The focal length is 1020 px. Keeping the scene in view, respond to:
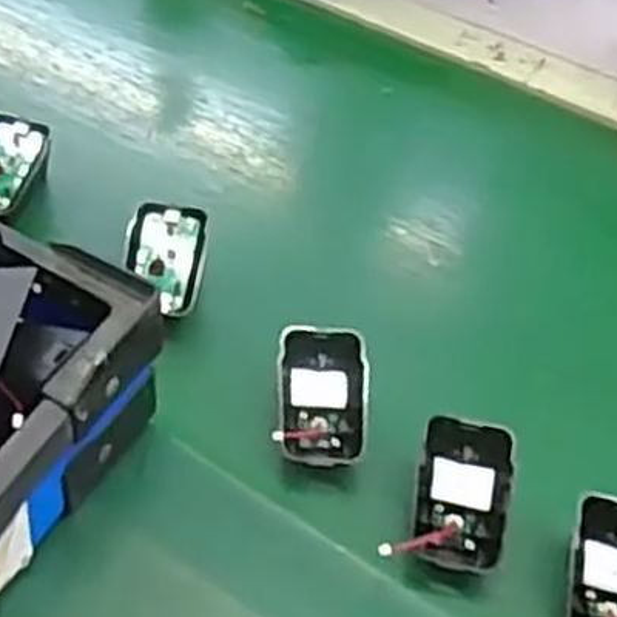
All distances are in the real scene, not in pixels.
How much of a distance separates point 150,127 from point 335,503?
0.300 meters

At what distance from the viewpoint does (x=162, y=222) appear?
1.934ft

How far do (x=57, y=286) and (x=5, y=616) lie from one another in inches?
5.81

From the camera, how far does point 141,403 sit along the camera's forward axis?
50.7 centimetres

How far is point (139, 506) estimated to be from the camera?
508 mm

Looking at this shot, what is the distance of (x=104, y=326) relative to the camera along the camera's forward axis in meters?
0.460

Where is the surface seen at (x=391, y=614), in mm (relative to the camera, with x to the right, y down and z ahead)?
(37, 141, 500)

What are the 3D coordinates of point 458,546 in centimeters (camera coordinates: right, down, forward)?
(7.0, 11.0, 50.2)

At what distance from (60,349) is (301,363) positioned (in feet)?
0.445

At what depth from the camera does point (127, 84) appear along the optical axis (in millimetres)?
726

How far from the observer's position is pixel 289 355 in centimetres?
53.7

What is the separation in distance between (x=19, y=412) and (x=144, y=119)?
1.063ft

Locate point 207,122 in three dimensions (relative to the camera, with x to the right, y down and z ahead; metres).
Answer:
(-0.071, -0.131, 0.712)

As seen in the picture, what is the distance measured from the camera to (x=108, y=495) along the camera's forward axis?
50.4 centimetres

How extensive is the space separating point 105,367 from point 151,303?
0.125 ft

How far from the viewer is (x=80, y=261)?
1.582 ft

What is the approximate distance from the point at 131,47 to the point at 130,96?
61 millimetres

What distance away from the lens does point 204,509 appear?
1.703 feet
